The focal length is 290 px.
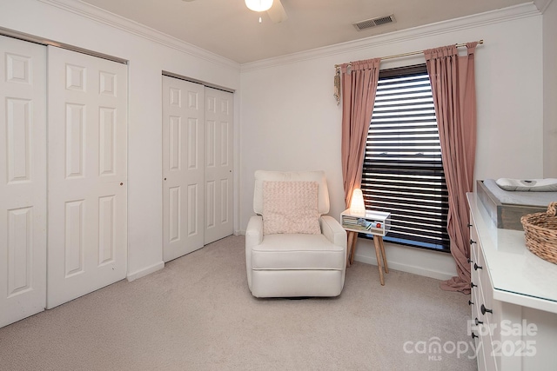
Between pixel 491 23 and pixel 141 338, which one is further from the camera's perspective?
pixel 491 23

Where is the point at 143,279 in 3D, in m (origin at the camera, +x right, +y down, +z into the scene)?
(-1.31, 0.91, 2.76)

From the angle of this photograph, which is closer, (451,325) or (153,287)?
(451,325)

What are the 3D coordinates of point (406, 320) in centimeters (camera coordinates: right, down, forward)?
(94, 99, 209)

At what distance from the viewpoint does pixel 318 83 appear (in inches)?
133

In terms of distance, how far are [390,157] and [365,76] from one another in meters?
0.89

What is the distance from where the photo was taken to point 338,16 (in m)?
2.53

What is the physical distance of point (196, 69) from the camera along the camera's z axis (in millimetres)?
3316

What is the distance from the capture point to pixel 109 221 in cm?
259

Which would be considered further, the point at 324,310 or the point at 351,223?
the point at 351,223

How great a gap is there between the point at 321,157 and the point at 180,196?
5.65 feet

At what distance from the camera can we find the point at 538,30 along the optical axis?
2314 millimetres

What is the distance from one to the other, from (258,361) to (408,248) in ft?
6.44

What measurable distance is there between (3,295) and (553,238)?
9.85ft

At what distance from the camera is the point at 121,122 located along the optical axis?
2633 millimetres

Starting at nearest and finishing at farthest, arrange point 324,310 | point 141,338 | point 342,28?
point 141,338
point 324,310
point 342,28

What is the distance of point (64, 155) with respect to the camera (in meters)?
2.27

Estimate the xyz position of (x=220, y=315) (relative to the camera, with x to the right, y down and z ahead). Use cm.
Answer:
(-43, 98, 213)

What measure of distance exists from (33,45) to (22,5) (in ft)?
0.82

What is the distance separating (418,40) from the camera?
109 inches

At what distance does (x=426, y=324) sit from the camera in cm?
204

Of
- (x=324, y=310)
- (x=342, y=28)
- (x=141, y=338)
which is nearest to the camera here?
(x=141, y=338)

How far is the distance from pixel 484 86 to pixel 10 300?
13.4 ft
